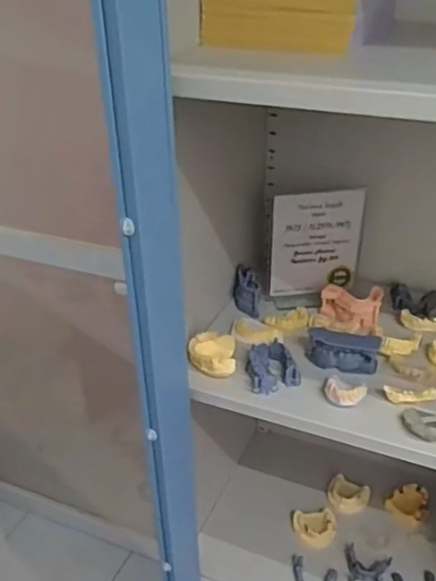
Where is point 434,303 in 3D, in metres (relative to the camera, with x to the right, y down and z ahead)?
(0.320, 0.026, 0.896)

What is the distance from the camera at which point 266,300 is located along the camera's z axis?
91.0cm

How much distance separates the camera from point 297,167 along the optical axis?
923 millimetres

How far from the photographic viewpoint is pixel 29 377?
1941 mm

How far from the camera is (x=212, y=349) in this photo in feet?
2.546

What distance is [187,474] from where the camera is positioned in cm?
78.4

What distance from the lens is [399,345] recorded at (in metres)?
0.771

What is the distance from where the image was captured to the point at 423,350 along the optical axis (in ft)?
2.568

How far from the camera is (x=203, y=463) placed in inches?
44.76

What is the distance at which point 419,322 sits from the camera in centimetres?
82.8
